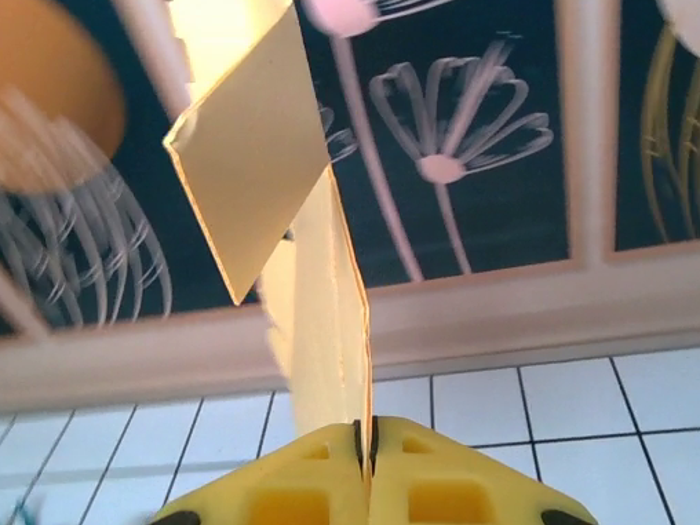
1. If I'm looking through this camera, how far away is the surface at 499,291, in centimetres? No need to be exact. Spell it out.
sixty-one centimetres
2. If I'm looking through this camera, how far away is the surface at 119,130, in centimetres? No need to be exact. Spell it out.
fifty-three centimetres
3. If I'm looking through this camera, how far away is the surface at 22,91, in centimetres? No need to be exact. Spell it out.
fifty-one centimetres
